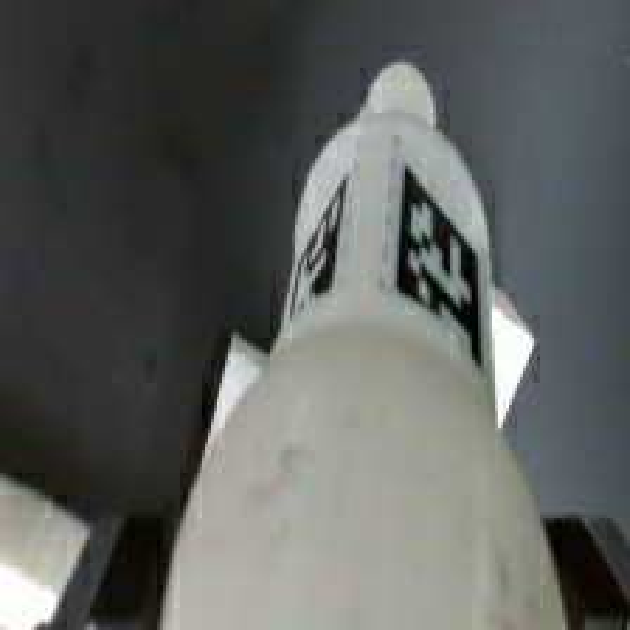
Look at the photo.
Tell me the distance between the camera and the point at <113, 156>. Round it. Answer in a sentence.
From the viewpoint of this photo, the point at <113, 156> is 19 centimeters away.
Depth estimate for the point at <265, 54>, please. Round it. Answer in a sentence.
The range from the camera to the point at <265, 54> is 18 centimeters.
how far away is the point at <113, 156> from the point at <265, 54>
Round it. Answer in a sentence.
The point at <265, 54> and the point at <113, 156> sit about 7 centimeters from each other.
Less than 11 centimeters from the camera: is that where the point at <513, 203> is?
No
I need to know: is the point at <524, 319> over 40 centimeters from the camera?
No
